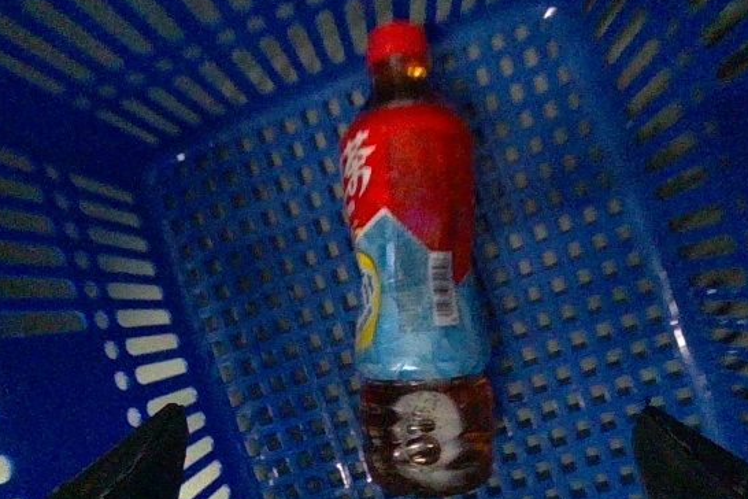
* **drink (x, y):** column 415, row 272
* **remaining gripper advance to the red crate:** red crate not found
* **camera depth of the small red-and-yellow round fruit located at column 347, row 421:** no small red-and-yellow round fruit in view
* **forward gap from the gripper tips along the gripper's axis to the blue plastic crate located at column 607, row 340:** 7 inches
